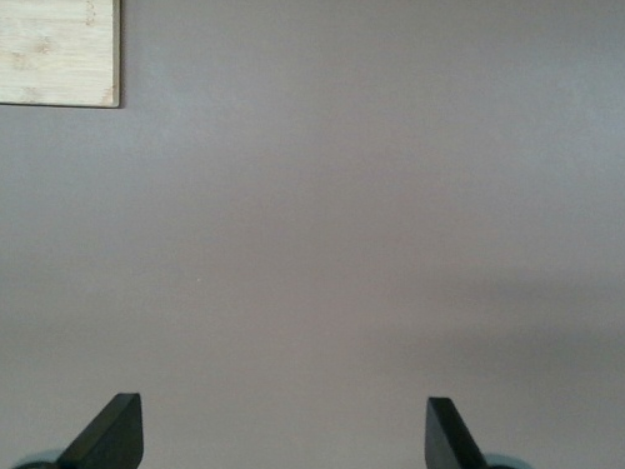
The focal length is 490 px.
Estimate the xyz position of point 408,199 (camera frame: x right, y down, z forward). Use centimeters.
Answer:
(11.3, -4.2, 57.1)

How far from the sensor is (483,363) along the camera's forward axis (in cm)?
59.2

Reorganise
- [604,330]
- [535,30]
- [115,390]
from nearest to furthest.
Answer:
[535,30] → [604,330] → [115,390]

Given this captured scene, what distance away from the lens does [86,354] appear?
0.616 meters

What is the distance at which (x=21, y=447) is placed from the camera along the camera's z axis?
0.638m

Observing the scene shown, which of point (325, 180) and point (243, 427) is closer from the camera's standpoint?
point (325, 180)

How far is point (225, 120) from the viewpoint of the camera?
1.867 feet

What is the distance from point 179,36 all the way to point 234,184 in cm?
18.1

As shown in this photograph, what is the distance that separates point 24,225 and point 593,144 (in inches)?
27.13

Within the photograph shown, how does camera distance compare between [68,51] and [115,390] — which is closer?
[68,51]

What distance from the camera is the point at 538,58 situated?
542 millimetres

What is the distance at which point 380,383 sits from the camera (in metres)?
0.602

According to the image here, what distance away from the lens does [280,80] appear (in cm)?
56.0

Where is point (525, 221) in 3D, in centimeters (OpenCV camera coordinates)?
(25.3, -1.5, 56.7)

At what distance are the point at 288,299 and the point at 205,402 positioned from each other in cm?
17.2

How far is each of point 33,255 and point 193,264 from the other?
0.661 ft

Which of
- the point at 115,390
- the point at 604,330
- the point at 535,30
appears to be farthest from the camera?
the point at 115,390

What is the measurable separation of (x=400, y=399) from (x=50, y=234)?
18.87 inches

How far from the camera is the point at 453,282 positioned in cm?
58.1

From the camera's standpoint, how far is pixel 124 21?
55.9 cm

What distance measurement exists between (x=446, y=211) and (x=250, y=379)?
318mm

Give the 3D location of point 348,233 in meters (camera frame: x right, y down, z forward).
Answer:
(0.043, -0.002, 0.580)
